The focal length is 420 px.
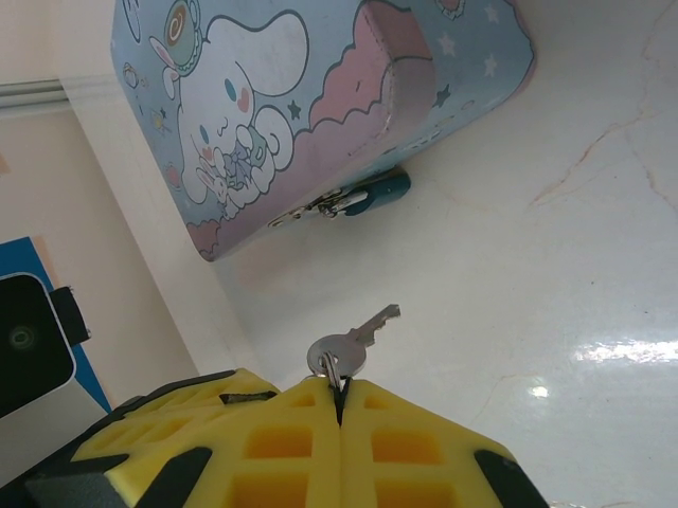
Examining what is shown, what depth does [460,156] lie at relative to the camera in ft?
0.565

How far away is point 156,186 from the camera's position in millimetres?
493

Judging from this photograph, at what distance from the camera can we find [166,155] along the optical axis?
0.217 meters

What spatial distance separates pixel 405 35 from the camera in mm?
97

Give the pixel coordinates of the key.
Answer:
[358,336]

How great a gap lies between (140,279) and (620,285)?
28.82 inches

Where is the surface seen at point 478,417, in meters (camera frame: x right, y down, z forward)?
(0.075, 0.087, 0.220)

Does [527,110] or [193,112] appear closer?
[527,110]

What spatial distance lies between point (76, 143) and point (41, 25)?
196 mm

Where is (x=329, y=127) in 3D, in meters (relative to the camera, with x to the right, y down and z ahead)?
(-0.002, -0.035, 0.115)

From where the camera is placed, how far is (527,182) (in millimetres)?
155

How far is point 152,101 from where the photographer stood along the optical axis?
0.671 feet

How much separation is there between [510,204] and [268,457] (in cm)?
13.2

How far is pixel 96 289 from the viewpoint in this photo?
689 mm

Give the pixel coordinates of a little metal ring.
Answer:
(331,356)

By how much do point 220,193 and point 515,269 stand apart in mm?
130

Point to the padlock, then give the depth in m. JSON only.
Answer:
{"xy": [379, 193], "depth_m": 0.186}

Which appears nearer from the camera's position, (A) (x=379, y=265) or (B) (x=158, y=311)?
(A) (x=379, y=265)

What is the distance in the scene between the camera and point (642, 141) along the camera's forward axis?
4.86 inches

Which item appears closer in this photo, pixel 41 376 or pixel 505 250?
pixel 41 376
